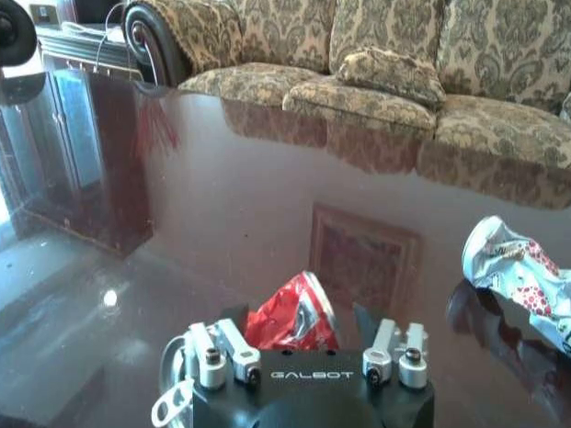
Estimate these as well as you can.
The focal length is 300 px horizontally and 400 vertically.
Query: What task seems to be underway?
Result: Picking up crushed cans
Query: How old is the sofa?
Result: Can't tell from the photo
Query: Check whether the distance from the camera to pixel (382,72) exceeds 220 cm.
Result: No
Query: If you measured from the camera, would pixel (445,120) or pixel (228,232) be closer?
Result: Pixel (228,232) is nearer the lens.
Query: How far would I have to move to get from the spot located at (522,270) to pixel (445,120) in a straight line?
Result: Around 91.8 cm.
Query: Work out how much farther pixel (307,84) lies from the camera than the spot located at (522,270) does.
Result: Roughly 94.3 cm.
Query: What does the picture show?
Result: A robot gripper is over a shiny dark tabletop with crumpled cans on it, and a patterned sofa stands behind.
